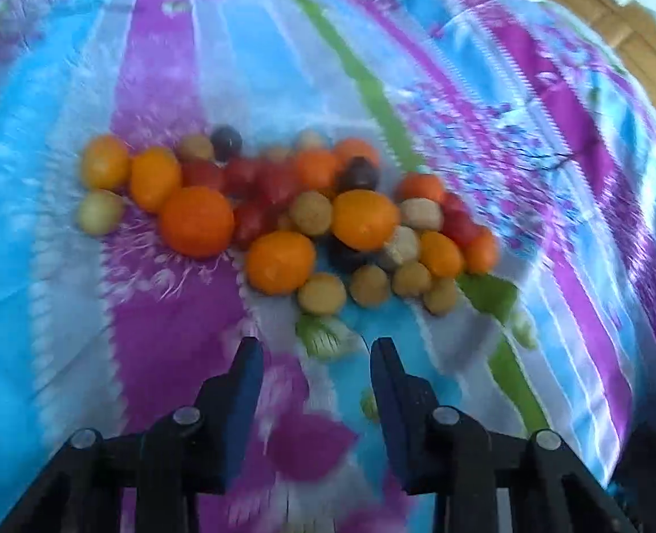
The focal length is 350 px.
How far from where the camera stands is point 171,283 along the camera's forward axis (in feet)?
0.55

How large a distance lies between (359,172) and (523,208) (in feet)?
0.89

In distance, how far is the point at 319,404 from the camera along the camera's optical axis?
0.17 metres

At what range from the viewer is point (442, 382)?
19.5cm

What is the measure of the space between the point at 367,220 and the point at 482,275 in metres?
0.14

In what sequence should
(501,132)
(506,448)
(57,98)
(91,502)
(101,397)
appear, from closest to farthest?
(91,502), (506,448), (101,397), (57,98), (501,132)

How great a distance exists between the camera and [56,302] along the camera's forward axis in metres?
0.13

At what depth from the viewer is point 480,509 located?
0.05 m

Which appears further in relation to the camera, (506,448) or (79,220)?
(79,220)

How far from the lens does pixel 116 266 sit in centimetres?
15.5

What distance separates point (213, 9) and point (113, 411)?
449mm

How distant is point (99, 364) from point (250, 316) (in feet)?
0.26

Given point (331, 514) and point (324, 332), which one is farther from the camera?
point (324, 332)

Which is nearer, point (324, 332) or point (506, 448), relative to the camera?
point (506, 448)

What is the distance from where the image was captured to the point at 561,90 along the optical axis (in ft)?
1.50

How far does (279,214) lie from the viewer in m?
0.20

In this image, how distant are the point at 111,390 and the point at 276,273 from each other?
0.326 feet

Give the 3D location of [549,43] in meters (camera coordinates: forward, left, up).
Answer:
(0.451, -0.414, 0.408)

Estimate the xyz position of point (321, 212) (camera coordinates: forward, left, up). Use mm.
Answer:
(186, 3, 29)

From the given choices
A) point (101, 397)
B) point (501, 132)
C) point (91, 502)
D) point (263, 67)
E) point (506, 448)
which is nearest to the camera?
point (91, 502)

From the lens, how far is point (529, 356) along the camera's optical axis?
0.831ft

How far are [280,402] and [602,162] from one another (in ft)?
1.99

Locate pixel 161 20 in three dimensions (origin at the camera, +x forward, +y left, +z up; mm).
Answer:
(283, 180, 272)
